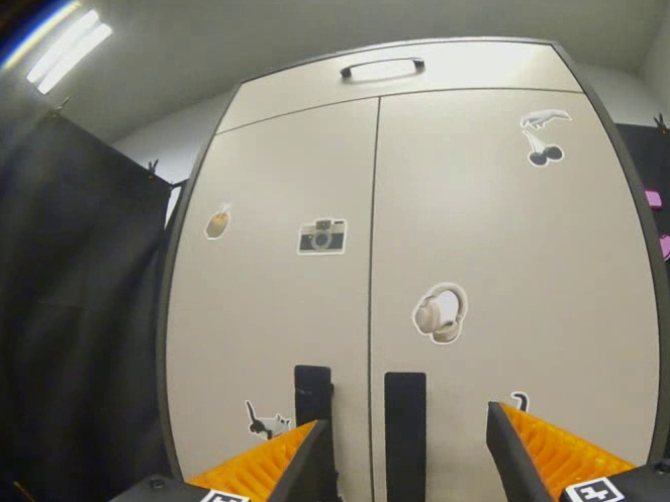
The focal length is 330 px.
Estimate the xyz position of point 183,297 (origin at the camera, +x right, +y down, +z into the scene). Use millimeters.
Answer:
(-187, 58, 362)

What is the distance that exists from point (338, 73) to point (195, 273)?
1.263 ft

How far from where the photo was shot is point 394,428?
20.3 centimetres

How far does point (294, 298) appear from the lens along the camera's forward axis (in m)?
0.31

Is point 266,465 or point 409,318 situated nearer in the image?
point 266,465

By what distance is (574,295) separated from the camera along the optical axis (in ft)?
0.69

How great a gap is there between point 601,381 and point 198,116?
2657 mm

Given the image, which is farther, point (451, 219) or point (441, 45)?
point (441, 45)

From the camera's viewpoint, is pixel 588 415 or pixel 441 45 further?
pixel 441 45

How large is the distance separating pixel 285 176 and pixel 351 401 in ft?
0.93

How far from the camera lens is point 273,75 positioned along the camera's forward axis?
1.668 ft

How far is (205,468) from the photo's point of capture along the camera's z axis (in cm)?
28.3

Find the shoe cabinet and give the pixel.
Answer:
[461, 239]

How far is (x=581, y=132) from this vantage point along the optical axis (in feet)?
0.85

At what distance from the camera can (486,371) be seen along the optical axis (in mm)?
221

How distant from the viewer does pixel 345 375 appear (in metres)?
0.27

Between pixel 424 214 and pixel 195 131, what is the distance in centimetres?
229.1

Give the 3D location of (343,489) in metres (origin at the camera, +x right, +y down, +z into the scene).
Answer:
(-0.008, 0.252, 0.229)
